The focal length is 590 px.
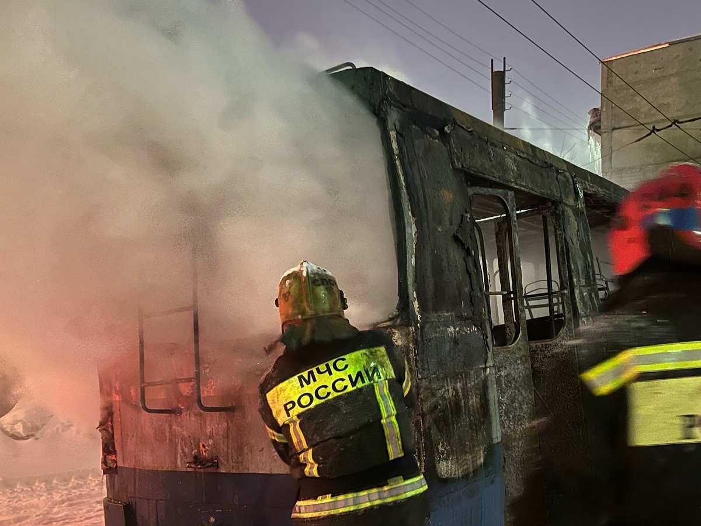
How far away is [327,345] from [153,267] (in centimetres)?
141

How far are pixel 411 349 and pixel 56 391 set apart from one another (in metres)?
3.67

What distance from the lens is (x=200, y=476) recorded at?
359 cm

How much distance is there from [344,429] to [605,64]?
63.7ft

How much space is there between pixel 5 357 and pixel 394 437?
3.70 m

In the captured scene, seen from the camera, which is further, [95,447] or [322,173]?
[95,447]

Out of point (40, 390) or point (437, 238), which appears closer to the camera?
point (437, 238)

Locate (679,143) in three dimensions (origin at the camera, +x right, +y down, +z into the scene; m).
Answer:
(9.44, -3.43, 17.08)

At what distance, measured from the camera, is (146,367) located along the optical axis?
12.8 ft

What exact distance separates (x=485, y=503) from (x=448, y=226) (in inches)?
62.1

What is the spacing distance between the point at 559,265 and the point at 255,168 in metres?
2.83

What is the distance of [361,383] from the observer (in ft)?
8.63

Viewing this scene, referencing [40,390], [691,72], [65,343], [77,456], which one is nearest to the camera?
[65,343]

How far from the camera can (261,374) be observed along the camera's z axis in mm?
3412

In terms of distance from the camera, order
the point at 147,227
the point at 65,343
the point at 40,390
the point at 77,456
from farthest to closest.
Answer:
1. the point at 77,456
2. the point at 40,390
3. the point at 65,343
4. the point at 147,227

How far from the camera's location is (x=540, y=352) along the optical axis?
15.6 ft

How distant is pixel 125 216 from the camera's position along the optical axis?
323 centimetres

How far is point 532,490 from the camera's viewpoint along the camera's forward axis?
4254mm

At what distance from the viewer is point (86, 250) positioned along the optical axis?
3391 millimetres

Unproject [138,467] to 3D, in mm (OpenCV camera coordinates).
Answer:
(-1417, 1370, 3979)

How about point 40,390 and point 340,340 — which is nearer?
point 340,340

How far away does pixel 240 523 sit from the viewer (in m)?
3.33

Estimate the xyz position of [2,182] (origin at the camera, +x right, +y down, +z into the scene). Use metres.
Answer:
(-1.77, -0.41, 3.02)
